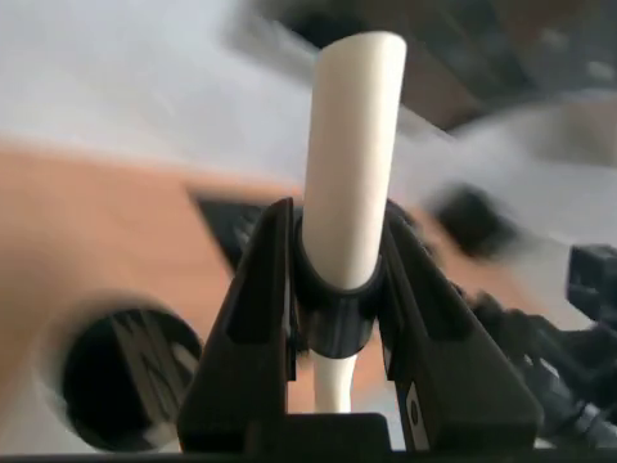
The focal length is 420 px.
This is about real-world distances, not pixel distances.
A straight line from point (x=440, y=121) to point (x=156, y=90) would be 0.69 m long.
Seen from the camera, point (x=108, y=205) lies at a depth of 0.68 m.
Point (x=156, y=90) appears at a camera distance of 0.71 m.
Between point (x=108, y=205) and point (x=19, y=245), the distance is 0.17 m.
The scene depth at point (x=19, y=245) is 0.53 m.
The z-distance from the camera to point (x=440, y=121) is 1.06 m.
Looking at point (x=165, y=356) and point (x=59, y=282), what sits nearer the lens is point (x=165, y=356).
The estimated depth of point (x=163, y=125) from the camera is 0.79 m.
